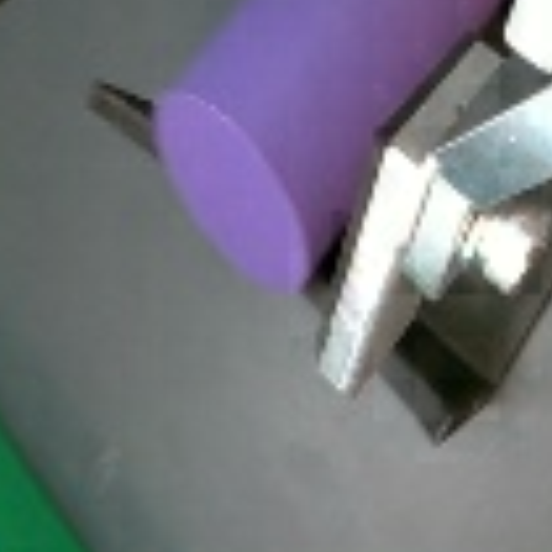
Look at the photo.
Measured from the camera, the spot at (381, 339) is 5.3 inches away.
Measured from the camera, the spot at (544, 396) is 10.5 inches away.
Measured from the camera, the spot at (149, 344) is 12.4 inches away.
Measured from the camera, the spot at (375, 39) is 8.0 inches away.
